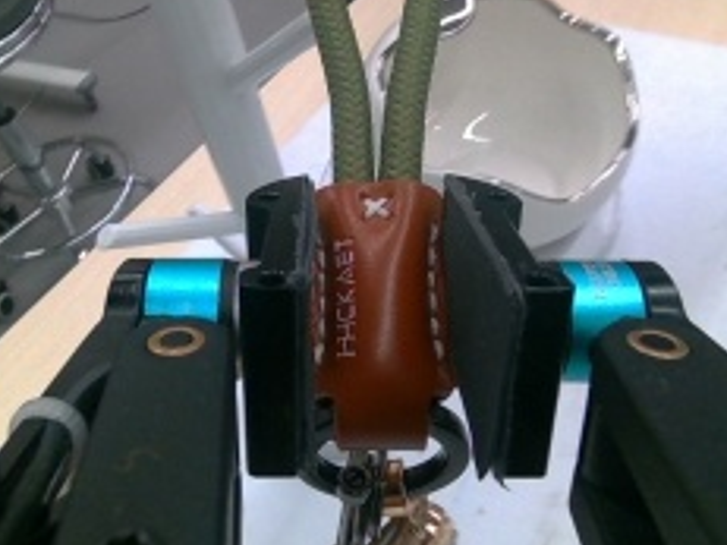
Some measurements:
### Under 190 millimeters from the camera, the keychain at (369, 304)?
Yes.

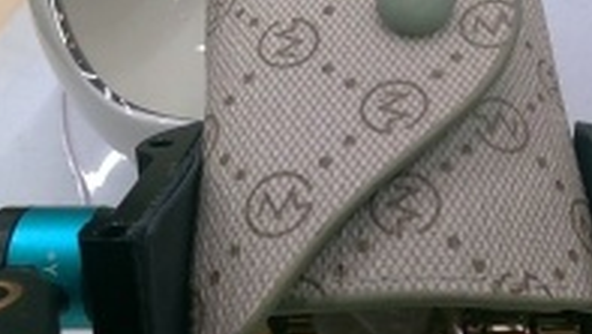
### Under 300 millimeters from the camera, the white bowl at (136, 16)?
Yes.

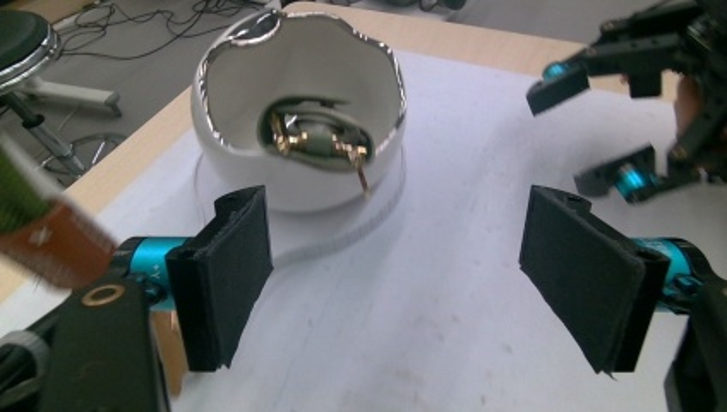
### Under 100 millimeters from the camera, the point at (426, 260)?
No.

